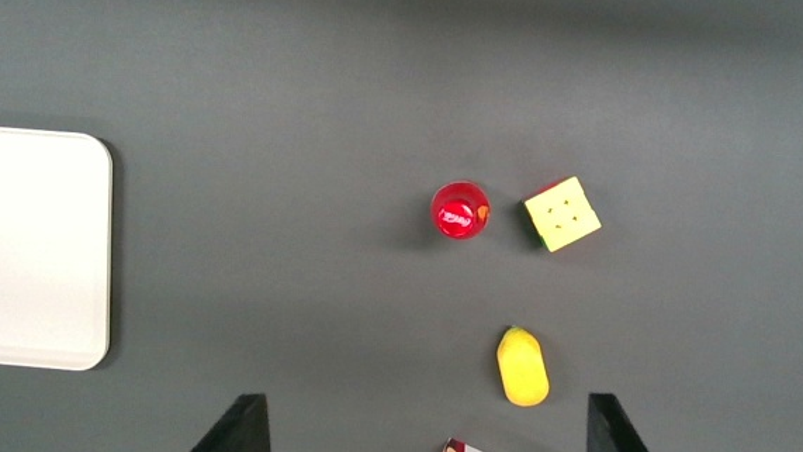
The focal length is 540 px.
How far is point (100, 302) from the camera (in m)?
0.60
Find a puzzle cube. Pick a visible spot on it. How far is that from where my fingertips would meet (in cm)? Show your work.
Where the fingertips would meet: at (422, 403), depth ≈ 15.5 cm
Puzzle cube: at (564, 217), depth ≈ 52.7 cm
Ahead = object depth - fingertip depth = 52.7 - 15.5 = 37.2 cm
Right of the fingertips ≈ 11.5 cm
Down from the fingertips ≈ -5.3 cm
Distance = sqrt(ahead^2 + right^2 + down^2) = sqrt(37.2^2 + 11.5^2 + (-5.3)^2) = 39.3 cm
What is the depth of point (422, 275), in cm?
59.3
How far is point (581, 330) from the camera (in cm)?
59.1
